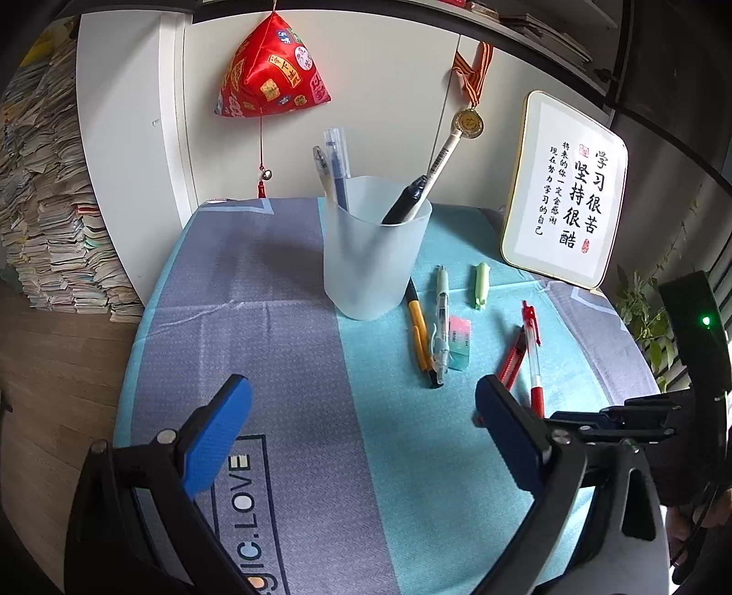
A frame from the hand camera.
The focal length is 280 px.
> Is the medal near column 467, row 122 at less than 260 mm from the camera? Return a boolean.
False
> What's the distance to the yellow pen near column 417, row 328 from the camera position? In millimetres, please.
226 mm.
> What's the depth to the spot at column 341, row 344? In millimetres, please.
215 mm.
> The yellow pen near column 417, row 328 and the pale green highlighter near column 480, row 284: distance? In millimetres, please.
95 mm.
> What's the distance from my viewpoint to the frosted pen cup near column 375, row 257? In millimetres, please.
187 mm.
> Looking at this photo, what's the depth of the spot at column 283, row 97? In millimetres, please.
334 mm.
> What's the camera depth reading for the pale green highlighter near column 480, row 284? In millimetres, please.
270 mm.
